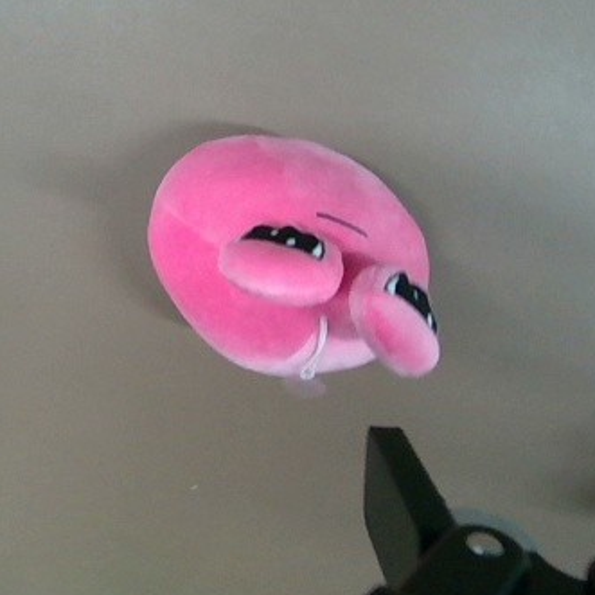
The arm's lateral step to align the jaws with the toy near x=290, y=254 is 5.1 cm right.
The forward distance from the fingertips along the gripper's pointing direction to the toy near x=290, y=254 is 17.4 cm.
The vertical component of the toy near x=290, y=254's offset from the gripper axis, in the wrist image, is 2.4 cm up.
